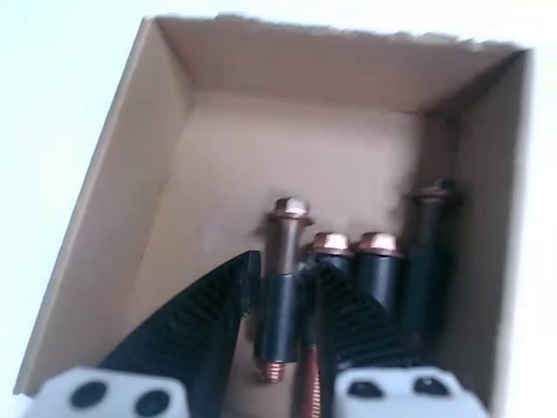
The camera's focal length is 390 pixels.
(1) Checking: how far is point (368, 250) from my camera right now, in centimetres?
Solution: 16.2 cm
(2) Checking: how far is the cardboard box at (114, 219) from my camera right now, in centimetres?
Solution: 17.2 cm
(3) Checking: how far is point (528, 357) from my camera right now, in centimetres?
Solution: 16.1 cm
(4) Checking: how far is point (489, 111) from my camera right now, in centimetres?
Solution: 16.2 cm
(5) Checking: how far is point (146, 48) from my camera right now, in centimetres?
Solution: 17.5 cm
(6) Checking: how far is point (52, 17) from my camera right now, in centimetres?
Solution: 25.1 cm
